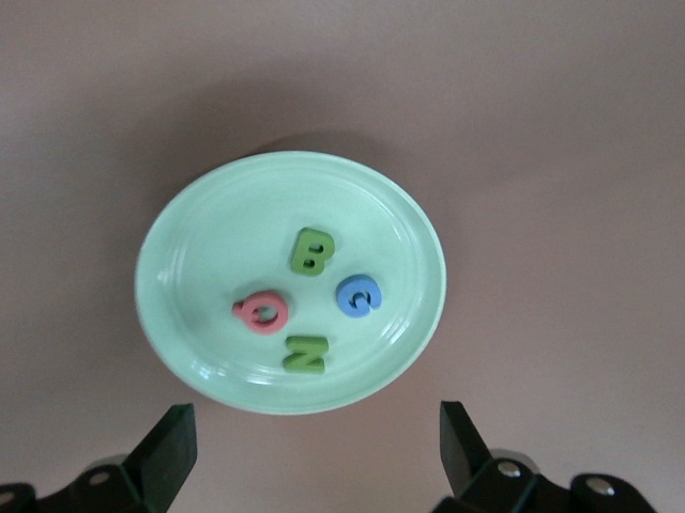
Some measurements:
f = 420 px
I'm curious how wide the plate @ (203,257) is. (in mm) I'd say 195 millimetres.
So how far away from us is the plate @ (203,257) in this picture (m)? Maybe 0.270 metres.
